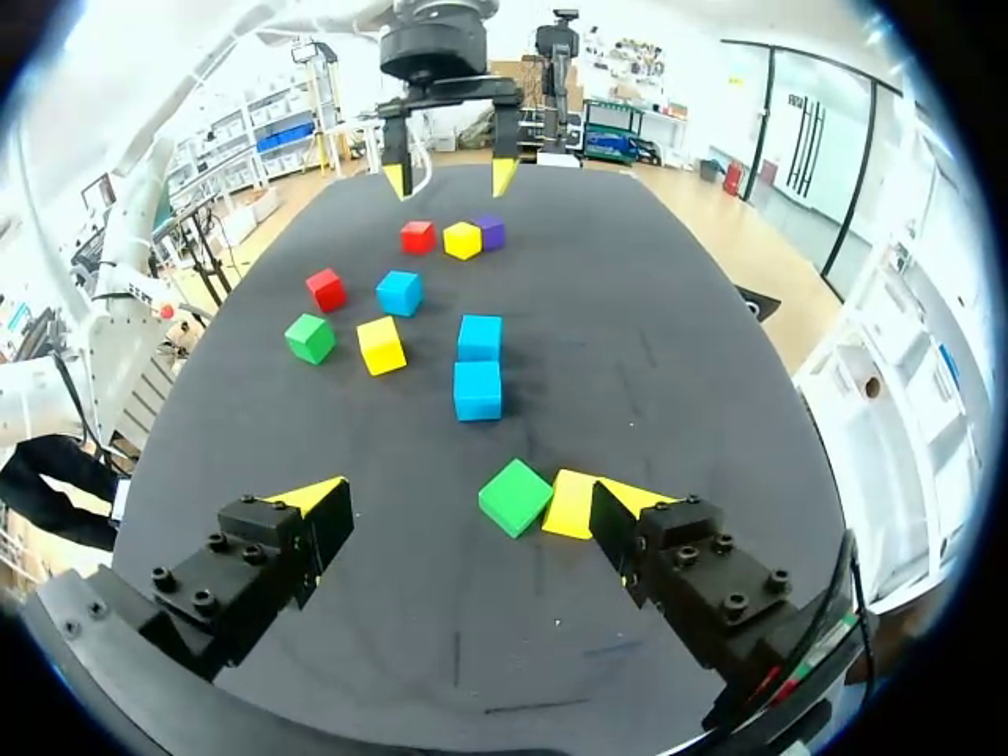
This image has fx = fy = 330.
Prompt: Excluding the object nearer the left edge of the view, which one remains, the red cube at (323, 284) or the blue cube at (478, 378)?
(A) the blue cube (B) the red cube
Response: (A) the blue cube

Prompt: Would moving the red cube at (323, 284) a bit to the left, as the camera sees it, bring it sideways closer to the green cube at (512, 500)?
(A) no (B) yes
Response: (A) no

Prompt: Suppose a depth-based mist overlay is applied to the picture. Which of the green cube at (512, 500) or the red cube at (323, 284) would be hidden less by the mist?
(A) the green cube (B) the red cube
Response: (A) the green cube

